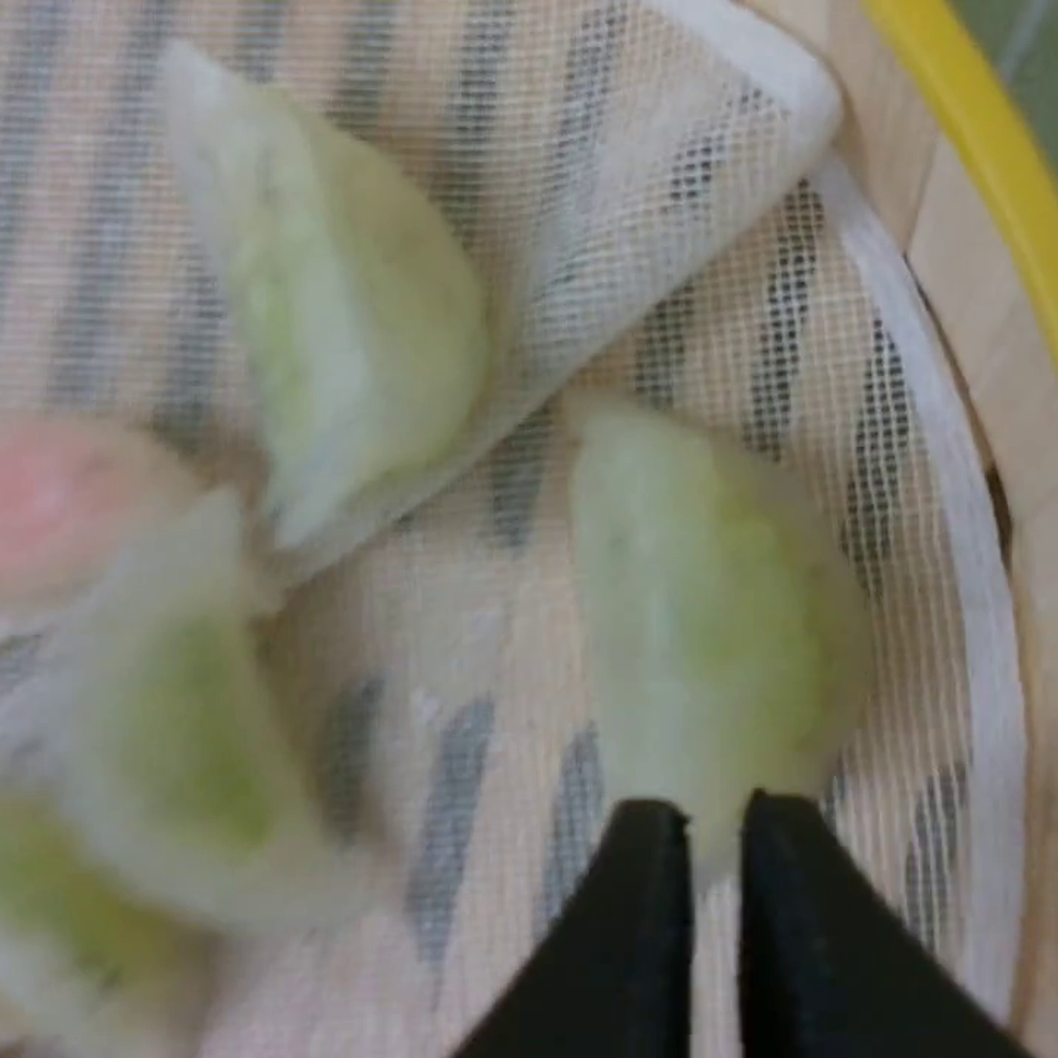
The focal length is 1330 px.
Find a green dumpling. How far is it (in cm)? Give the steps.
Position in the image: (711, 631)
Opposite edges: (586, 649), (865, 613)
Size in pixels = √((865 − 586)² + (649 − 613)²) = 281 px
True size ≈ 2.9 cm
Distance = focal length × true size ÷ size in pixels = 1330 × 2.9 ÷ 281 = 13.7 cm
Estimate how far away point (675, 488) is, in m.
0.13
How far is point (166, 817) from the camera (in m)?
0.14
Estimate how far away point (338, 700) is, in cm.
14.6
